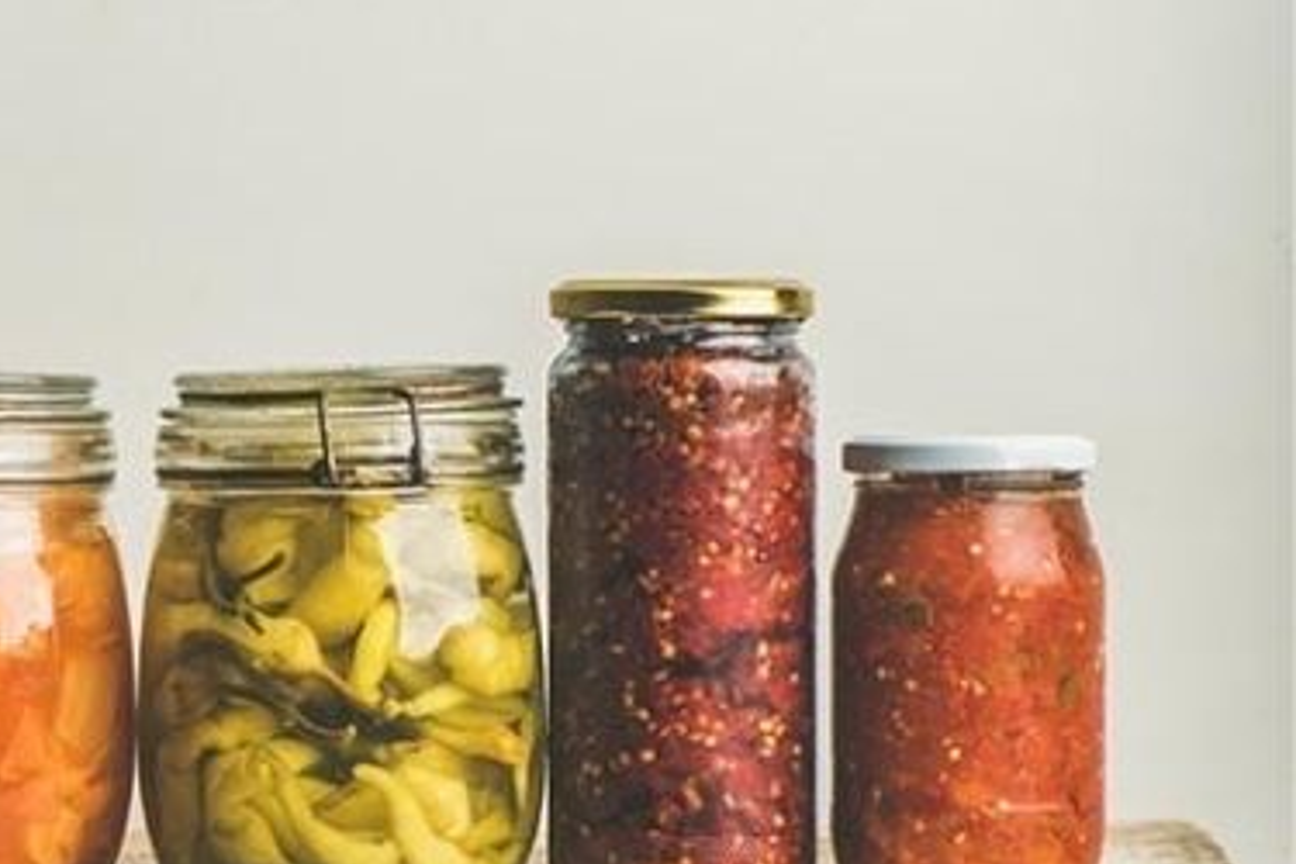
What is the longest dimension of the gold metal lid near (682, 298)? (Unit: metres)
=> about 0.07 meters
